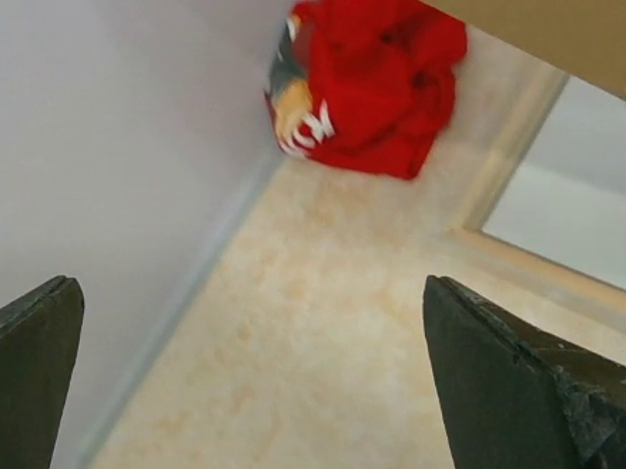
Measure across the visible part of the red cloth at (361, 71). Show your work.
True span ≈ 16.0 cm
Opposite edges: (306, 59), (454, 92)
Span in the image = √((454 - 306)² + (92 - 59)²) = 152 px
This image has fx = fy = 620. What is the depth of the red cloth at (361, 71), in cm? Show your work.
Distance from the camera = focal length · true span / span in the image = 620 · 16.0 / 152 = 65.3 cm
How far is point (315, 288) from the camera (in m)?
0.627
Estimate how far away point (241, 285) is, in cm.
69.0
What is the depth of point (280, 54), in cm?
71.4
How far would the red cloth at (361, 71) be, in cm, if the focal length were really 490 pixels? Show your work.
Distance from the camera = focal length · true span / span in the image = 490 · 16.0 / 152 = 51.6 cm
